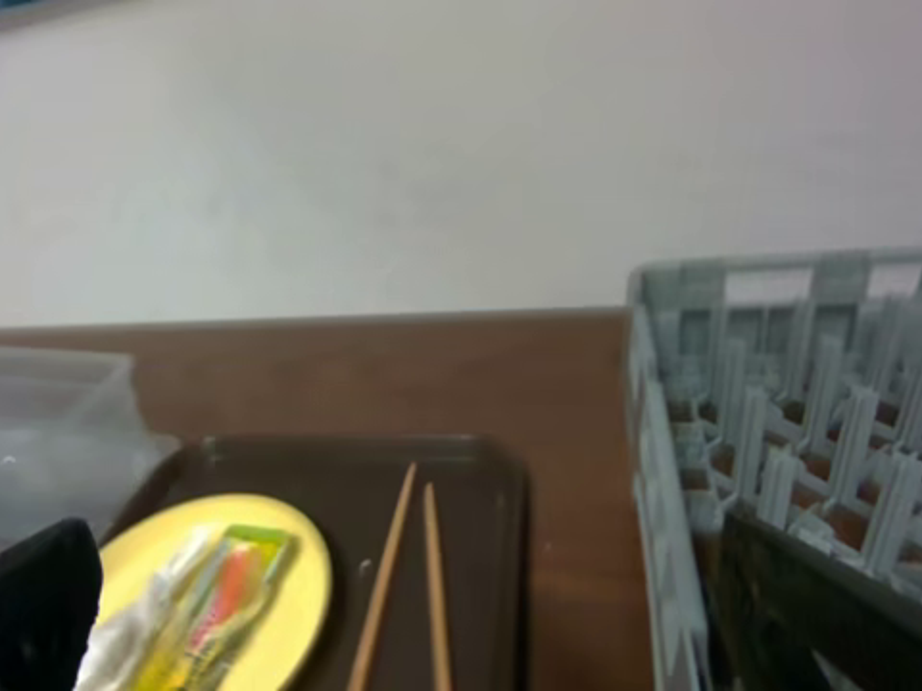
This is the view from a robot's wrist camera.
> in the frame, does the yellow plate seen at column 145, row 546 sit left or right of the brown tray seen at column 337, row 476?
Left.
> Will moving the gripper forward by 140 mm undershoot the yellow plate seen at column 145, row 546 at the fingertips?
Yep.
